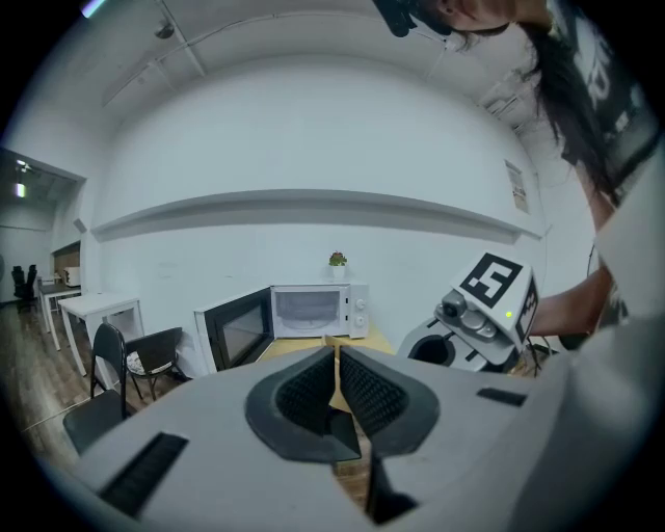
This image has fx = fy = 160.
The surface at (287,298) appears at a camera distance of 0.888 meters.
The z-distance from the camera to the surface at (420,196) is 0.859 meters.
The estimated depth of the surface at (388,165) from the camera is 0.849 meters.
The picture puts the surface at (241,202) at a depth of 0.924 meters.
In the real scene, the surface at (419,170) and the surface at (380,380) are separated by 1.180 meters, point to point.
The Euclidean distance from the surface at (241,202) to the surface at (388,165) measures 0.977 meters.
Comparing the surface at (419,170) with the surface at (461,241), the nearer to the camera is the surface at (419,170).
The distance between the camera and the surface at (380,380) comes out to 0.061 meters.
